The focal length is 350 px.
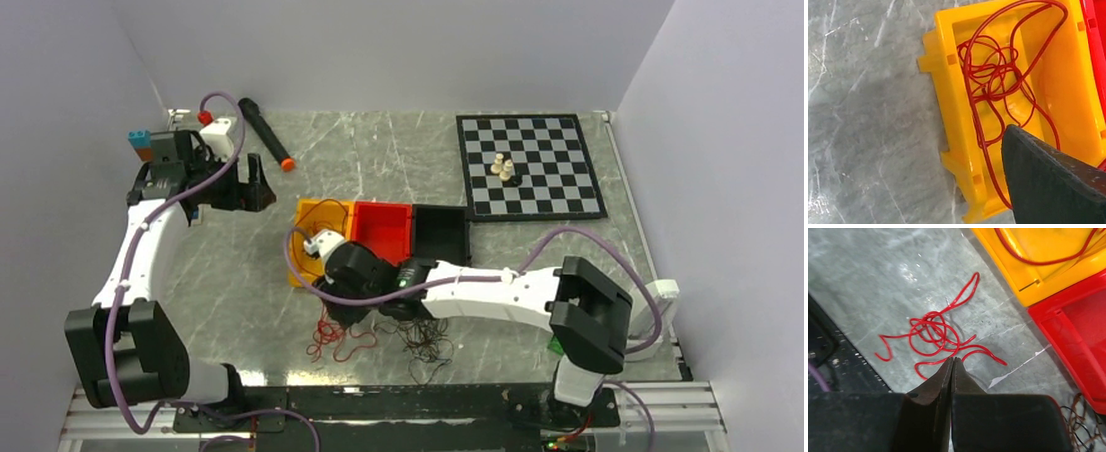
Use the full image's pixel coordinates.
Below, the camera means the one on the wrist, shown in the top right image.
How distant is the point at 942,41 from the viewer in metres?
0.243

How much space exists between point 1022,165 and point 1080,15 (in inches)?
7.83

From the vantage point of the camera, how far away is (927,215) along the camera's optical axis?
33.3 centimetres

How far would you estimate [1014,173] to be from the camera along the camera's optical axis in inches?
5.26

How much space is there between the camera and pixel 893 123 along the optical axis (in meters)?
0.315

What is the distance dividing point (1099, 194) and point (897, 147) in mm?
251

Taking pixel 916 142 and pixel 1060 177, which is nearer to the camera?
pixel 1060 177

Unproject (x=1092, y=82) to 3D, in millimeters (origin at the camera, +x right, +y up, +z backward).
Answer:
(107, 24, -292)

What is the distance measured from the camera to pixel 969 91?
0.825 feet

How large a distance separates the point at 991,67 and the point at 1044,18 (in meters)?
0.065

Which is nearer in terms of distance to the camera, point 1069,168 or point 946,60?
point 1069,168

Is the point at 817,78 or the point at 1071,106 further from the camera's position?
the point at 1071,106

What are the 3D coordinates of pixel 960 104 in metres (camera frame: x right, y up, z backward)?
(0.002, 0.005, -0.252)

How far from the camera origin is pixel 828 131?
11.59 inches

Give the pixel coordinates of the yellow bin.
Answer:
[953, 113]

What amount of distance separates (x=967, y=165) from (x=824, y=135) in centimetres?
12.6

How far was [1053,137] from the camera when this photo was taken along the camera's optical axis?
35.3cm

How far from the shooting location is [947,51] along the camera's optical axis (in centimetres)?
24.5
